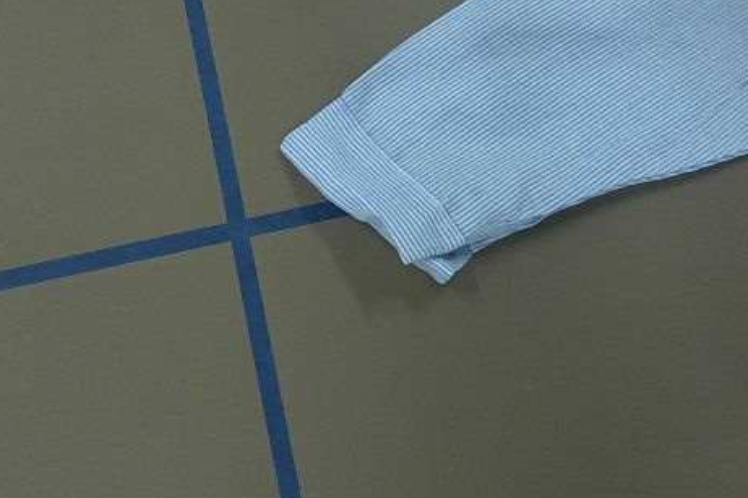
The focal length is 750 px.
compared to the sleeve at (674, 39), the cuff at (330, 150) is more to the left in this shot.
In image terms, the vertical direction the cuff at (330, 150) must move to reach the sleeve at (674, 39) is up.
